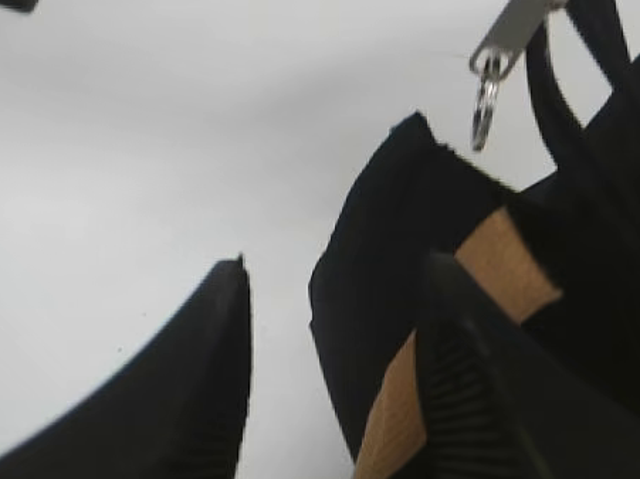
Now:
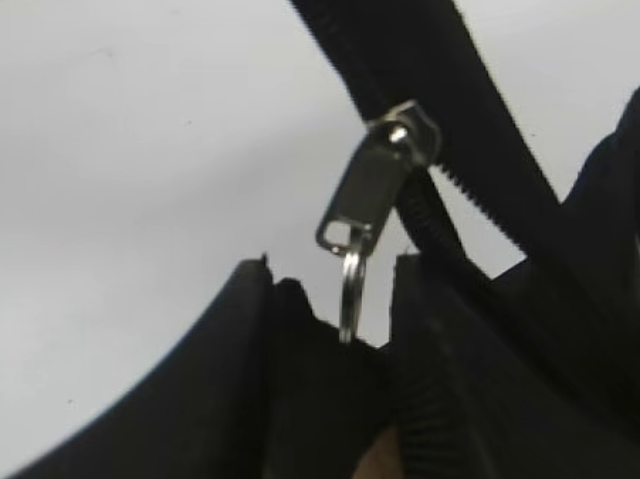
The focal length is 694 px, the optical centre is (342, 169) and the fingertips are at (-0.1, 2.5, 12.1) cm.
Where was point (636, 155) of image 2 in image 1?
out of view
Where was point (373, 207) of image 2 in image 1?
[519, 37]
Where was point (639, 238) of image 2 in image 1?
out of view
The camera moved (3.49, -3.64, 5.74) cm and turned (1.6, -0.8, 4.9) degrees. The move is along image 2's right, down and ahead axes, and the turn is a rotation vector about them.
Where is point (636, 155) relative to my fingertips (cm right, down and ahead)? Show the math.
In image 1: out of view, so can't triangulate
Depth by eye ≈ 15.4 cm
Right of the camera = (x − centre x) × depth ÷ focal length = (636 − 342) × 15.4 ÷ 694 = 6.5 cm
Down from the camera = (y − centre y) × depth ÷ focal length = (155 − 169) × 15.4 ÷ 694 = -0.3 cm
From the fingertips = (right, down, depth) − fingertips = (6.5, -0.3, 15.4) − (-0.1, 2.5, 12.1) = (6.6, -2.8, 3.3) cm
Between the fingers? no
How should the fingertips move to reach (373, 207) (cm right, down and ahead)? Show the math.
In image 1: (519, 37)
Lens distortion: small
Corrected for the turn = (519, 37) rotated by (-1.6, 0.8, -4.9) degrees = (517, 42)
Parallax in y = 42 − 207 = -165 px
Pixels from centre = 42 − 169 = -127 px
Depth = (focal length × move down − pixels from centre × move ahead) ÷ parallax = (694 × (-3.64) − (-127) × 5.74) ÷ (-165) = (-2526.16 − (-728.98)) ÷ (-165) = -1797.18 ÷ (-165) = 10.9 cm
Right of the camera = (x − centre x) × depth ÷ focal length = (373 − 342) × 10.9 ÷ 694 = 0.5 cm
Down from the camera = (y − centre y) × depth ÷ focal length = (207 − 169) × 10.9 ÷ 694 = 0.6 cm
From the fingertips = (right, down, depth) − fingertips = (0.5, 0.6, 10.9) − (-0.1, 2.5, 12.1) = (0.6, -1.9, -1.2) cm
Between the fingers? no
